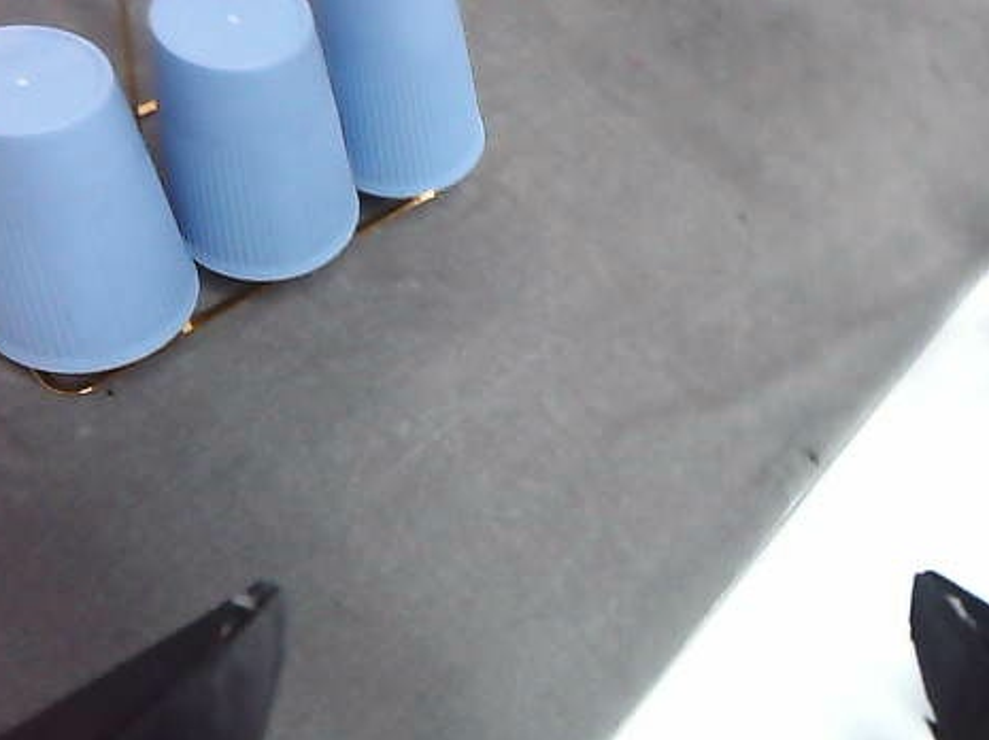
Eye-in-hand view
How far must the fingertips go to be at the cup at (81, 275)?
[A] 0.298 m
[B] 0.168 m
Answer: A
